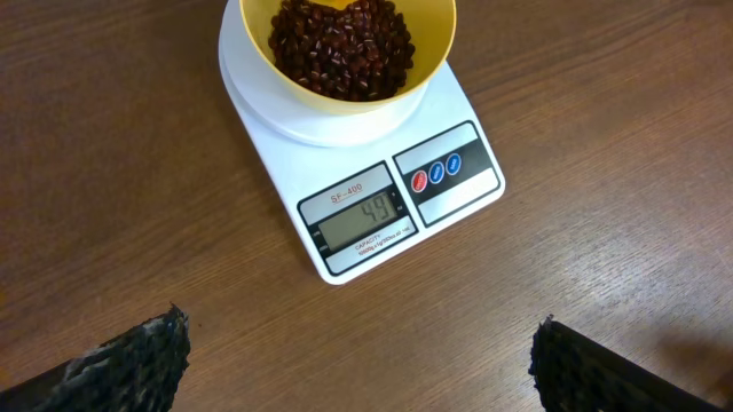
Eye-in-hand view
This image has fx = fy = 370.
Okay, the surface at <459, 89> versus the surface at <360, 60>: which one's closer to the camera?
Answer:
the surface at <360, 60>
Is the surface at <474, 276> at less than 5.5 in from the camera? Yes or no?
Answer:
no
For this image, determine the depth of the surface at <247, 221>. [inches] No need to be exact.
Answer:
around 10 in
